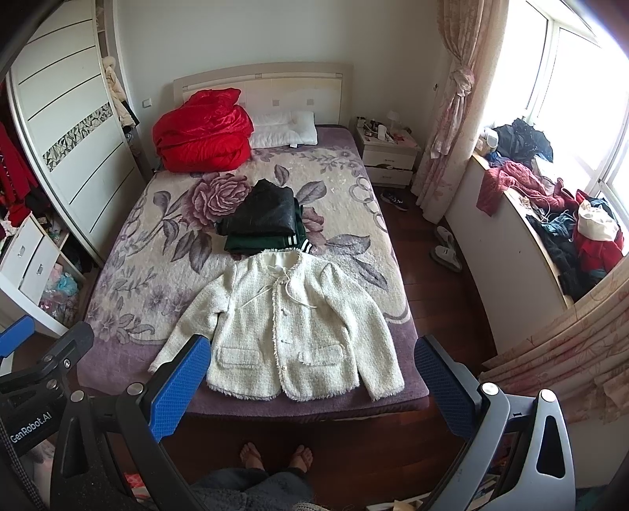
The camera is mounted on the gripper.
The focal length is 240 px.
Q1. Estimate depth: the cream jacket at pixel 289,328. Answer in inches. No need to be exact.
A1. 43in

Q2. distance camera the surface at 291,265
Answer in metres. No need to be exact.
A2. 1.32m

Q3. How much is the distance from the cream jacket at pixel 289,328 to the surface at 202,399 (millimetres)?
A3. 545mm

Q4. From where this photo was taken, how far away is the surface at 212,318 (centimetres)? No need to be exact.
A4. 110cm

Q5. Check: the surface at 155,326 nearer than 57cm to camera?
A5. no

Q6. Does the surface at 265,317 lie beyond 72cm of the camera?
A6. yes

